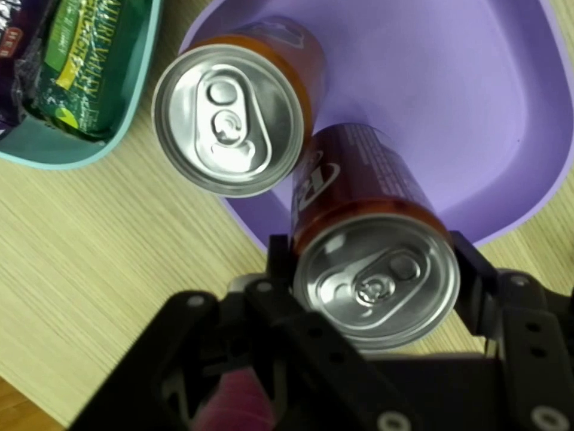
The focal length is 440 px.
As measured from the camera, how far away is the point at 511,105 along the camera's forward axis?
0.24 m

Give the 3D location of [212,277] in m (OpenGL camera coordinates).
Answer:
(-0.055, -0.045, -0.321)

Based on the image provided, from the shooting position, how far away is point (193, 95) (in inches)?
5.77

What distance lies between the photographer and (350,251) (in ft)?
0.47

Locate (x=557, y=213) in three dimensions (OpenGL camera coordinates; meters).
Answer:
(0.163, 0.001, -0.265)

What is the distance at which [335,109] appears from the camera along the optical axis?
0.25 m

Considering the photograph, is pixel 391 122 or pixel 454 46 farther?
pixel 391 122

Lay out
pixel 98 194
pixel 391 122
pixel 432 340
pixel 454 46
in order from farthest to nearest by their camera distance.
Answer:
pixel 432 340 → pixel 98 194 → pixel 391 122 → pixel 454 46

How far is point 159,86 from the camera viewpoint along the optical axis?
14.6cm

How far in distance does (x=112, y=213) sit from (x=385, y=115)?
195 millimetres

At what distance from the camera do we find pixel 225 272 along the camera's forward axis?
31.7 cm

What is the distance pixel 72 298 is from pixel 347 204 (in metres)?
0.29

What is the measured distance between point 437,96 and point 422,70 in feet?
0.06

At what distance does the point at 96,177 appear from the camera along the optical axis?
0.29 m

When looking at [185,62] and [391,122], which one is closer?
[185,62]

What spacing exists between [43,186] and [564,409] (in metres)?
0.32

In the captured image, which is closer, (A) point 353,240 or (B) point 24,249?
(A) point 353,240

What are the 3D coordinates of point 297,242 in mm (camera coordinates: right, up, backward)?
(4, -9, -149)

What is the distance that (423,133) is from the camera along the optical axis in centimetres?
24.9

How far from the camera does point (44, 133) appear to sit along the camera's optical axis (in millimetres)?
271

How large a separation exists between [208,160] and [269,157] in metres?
0.02

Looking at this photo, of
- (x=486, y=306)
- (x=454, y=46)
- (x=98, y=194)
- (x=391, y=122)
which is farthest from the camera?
(x=98, y=194)

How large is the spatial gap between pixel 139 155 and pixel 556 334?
0.25m
